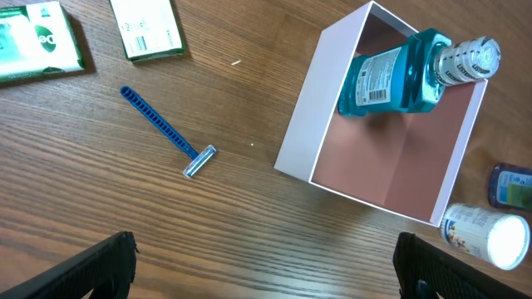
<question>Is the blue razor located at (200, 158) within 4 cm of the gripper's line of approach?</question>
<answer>no</answer>
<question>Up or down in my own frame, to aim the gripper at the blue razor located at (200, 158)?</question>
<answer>down</answer>
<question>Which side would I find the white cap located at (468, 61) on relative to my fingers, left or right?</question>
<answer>right</answer>
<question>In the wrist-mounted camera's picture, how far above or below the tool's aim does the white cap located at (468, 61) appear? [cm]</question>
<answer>4 cm up</answer>
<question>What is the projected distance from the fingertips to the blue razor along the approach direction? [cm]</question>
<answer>about 19 cm</answer>
